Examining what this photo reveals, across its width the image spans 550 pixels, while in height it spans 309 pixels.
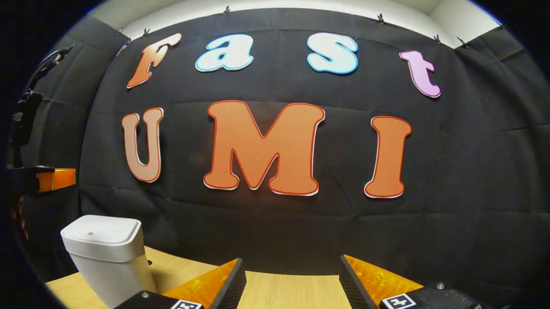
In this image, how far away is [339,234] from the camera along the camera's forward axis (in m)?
0.53

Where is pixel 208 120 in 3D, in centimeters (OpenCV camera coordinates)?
(-21.2, -12.7, 57.5)

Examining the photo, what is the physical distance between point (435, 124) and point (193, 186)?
0.89 m

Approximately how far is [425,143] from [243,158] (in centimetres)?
61.6

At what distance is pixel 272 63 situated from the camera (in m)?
0.58

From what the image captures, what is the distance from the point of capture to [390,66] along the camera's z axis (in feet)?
1.80

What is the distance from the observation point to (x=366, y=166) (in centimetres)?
52.6

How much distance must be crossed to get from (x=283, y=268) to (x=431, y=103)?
0.88 meters

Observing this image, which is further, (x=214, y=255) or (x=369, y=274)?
(x=214, y=255)

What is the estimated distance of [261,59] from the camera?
583mm

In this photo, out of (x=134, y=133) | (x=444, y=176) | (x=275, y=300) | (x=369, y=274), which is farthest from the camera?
(x=134, y=133)

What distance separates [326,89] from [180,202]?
24.86 inches

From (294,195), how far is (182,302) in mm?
492

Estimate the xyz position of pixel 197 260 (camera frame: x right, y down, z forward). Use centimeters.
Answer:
(-30.4, 44.9, 58.0)

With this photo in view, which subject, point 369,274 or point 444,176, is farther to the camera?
point 444,176

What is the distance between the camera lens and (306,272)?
1.768 ft

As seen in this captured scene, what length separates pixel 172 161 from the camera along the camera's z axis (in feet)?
1.91

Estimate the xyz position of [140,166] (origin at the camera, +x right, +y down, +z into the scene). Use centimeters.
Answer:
(-51.0, 3.5, 59.1)

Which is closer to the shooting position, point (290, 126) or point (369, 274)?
point (369, 274)

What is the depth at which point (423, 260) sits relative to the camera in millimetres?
474

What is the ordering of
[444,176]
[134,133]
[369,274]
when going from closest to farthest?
[369,274]
[444,176]
[134,133]

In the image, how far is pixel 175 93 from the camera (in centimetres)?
60.0

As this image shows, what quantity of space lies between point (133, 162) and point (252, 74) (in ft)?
1.88
